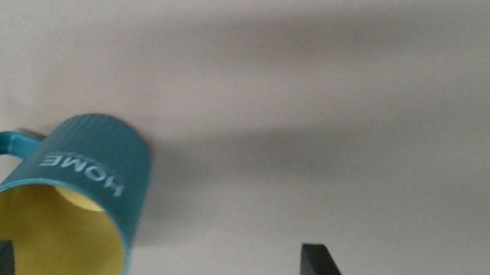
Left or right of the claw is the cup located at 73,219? left
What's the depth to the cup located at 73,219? 0.317 m
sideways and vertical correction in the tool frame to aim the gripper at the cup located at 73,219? left: 0.068 m / down: 0.051 m
